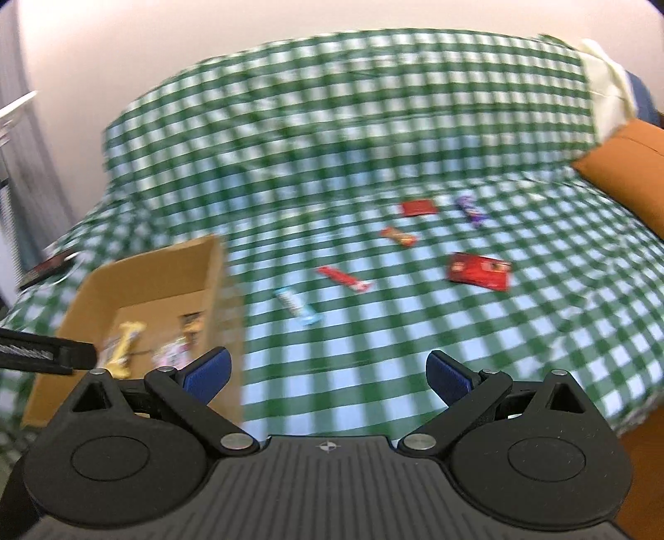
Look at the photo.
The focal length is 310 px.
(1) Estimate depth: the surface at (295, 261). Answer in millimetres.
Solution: Along the camera's viewing axis, the surface at (295, 261) is 601 millimetres out.
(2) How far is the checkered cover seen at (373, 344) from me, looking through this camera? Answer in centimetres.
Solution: The checkered cover seen at (373, 344) lies at roughly 42.0 centimetres from the camera.
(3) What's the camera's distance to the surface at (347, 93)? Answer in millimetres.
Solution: In this image, the depth of the surface at (347, 93) is roughly 628 millimetres.
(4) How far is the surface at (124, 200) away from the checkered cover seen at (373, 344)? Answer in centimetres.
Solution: The real-world distance between the surface at (124, 200) and the checkered cover seen at (373, 344) is approximately 70.2 centimetres.
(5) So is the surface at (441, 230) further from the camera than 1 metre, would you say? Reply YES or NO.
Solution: NO
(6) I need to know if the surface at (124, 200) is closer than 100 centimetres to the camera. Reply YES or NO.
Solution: YES
